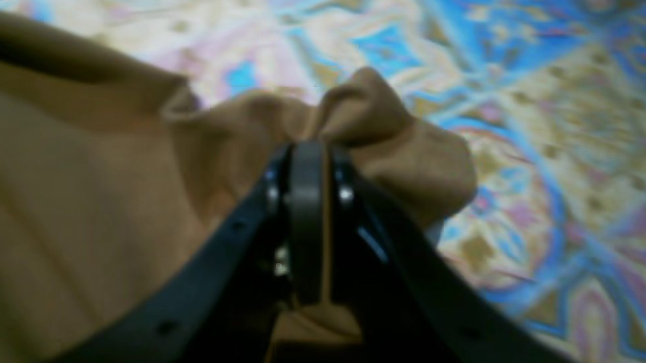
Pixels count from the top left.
Q1. Compared with pixel [333, 180], is pixel [349, 42] closer to the camera? Answer yes or no.
A1. no

Q2. how far away is pixel [500, 204] from the camera in this shot
A2. Pixel [500, 204] sits about 170 mm away.

Q3. How far away does pixel [306, 261] sit from the point where this was shot?
A3. About 90 mm.

Q4. Taking 90 mm as the threshold, is pixel [609, 176] beyond it from the camera? Answer yes or no.
A4. yes

Q5. Can you tell how far pixel [556, 304] is from the camera?
A5. The camera is 159 mm from pixel [556, 304].

Q6. Guess how far pixel [446, 40] is from the lens.
A6. It's about 201 mm away.

